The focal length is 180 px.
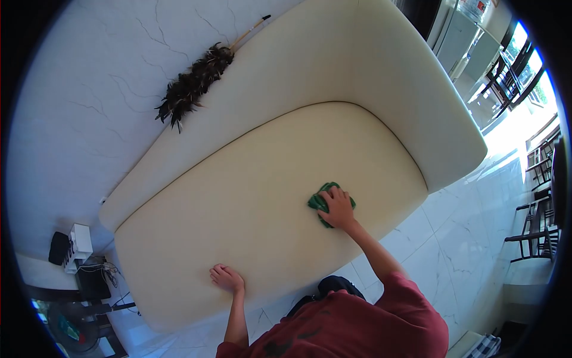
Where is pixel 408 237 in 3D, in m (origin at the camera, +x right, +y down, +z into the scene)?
(0.744, 0.328, 0.901)

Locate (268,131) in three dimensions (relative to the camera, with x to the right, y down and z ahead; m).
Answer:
(-0.068, -0.201, 0.690)

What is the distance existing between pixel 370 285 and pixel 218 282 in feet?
2.765

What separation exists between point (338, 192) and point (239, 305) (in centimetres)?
49.4

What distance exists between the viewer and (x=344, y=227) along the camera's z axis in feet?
1.755

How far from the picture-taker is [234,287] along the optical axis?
0.542 meters

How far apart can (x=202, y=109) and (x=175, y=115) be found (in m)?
0.103

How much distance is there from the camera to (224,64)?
493mm

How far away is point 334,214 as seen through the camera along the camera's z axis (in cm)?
55.3

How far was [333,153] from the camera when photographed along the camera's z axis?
2.097ft

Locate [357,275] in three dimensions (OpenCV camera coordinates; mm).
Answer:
(416, 535, 912)

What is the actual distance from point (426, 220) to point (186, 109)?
139.1cm

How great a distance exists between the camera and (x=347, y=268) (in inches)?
36.21

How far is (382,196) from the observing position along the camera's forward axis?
609mm

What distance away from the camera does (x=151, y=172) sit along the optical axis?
0.650m

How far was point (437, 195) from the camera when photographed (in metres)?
0.922

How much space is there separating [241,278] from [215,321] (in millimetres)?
302
